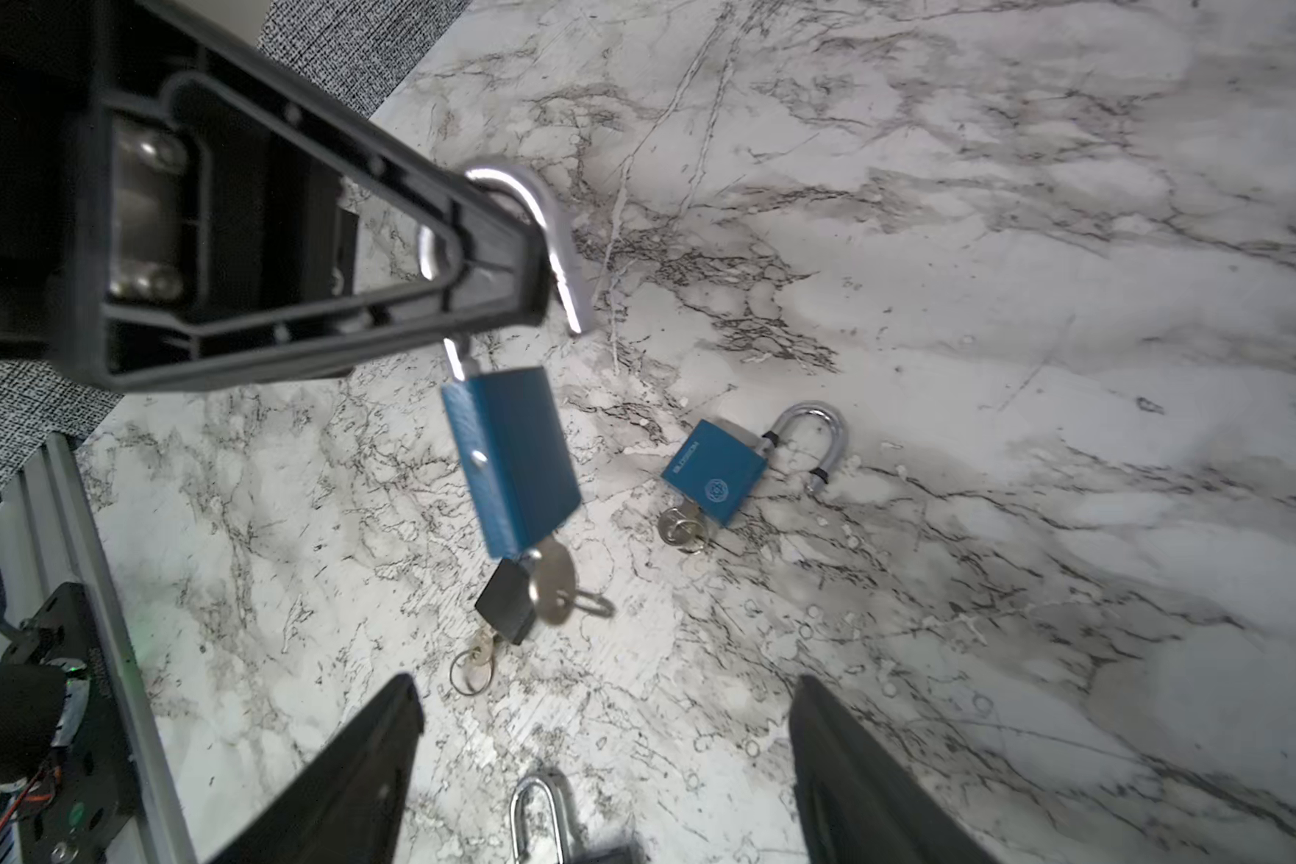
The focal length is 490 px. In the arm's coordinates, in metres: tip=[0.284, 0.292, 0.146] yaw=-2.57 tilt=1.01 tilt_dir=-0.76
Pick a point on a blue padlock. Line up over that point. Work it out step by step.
Blue padlock: pixel (512, 458)
Where the gripper would land: (713, 707)
Offset right in the picture ≈ -0.012 m
Offset up in the picture ≈ 0.041 m
Picture right, in the arm's axes = (cos(yaw), sin(yaw)) = (cos(-2.57), sin(-2.57)) = (-0.841, -0.541)
Picture up, in the arm's axes = (-sin(yaw), cos(yaw)) = (0.541, -0.841)
Move = offset right × picture right + offset up × picture up = -0.012 × (-0.841, -0.541) + 0.041 × (0.541, -0.841) = (0.032, -0.028) m
New position = tip + move = (0.284, 0.292) + (0.032, -0.028) = (0.316, 0.264) m
Distance to move = √(0.032² + (-0.028)²) = 0.043 m
Lined up before moving (within 0.02 m)? 0.043 ≥ 0.02, so no
